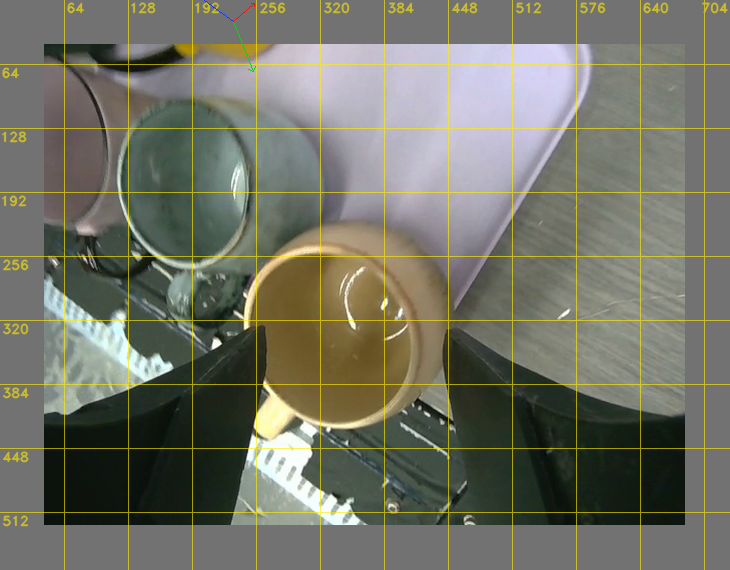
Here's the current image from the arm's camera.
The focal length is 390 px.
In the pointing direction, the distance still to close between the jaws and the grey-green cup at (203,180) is 0.130 m.
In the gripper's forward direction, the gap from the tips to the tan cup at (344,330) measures 0.047 m.
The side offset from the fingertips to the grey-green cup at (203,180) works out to 0.097 m to the left.
